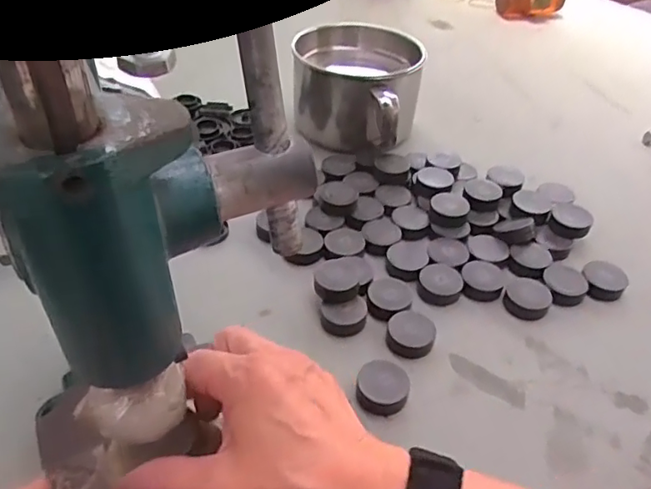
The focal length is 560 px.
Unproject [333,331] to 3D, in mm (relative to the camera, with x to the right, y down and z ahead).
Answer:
(5, 62, 399)

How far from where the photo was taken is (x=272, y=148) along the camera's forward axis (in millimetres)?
225

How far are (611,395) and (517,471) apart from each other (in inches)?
3.73

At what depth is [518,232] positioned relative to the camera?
469 mm

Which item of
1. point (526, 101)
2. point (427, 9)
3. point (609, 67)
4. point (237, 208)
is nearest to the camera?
point (237, 208)

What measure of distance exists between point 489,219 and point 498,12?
0.60 m

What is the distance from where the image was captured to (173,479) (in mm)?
243

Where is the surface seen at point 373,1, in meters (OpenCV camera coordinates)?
(0.082, -0.414, 0.959)

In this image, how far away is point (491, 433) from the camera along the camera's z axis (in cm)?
34.6

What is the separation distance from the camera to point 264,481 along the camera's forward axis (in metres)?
0.22

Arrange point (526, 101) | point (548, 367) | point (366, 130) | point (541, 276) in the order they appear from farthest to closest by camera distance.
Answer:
point (526, 101) → point (366, 130) → point (541, 276) → point (548, 367)

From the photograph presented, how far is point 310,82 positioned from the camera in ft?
1.88

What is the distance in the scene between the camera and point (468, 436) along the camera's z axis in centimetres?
34.5

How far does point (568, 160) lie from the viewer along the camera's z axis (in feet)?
1.97

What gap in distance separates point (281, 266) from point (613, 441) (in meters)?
0.26

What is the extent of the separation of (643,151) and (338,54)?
1.150 feet

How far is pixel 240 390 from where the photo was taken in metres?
0.24

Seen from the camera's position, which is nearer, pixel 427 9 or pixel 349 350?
pixel 349 350

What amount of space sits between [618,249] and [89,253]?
0.46 metres

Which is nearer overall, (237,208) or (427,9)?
(237,208)

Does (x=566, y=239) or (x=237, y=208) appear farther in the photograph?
(x=566, y=239)

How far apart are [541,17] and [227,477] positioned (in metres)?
0.93

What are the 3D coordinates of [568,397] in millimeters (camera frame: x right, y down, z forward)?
(158, 99, 366)
